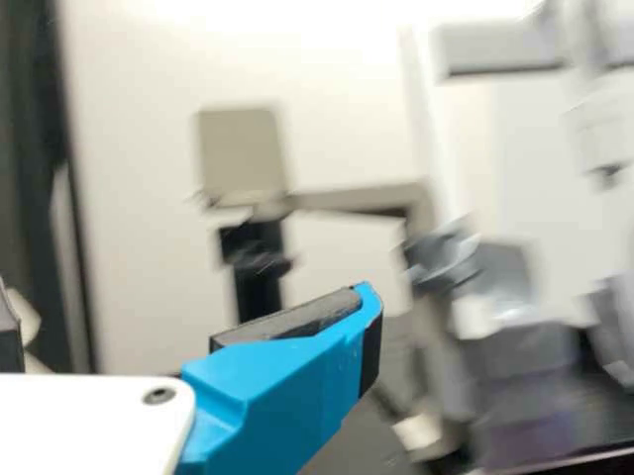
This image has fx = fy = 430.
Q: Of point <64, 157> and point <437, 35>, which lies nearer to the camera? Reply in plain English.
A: Of the two, point <64, 157> and point <437, 35>, the one nearest the camera is point <437, 35>.
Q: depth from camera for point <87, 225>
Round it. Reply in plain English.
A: From the viewpoint of this photo, point <87, 225> is 98 cm away.
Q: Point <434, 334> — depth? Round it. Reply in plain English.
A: Point <434, 334> has a depth from the camera of 35 cm.
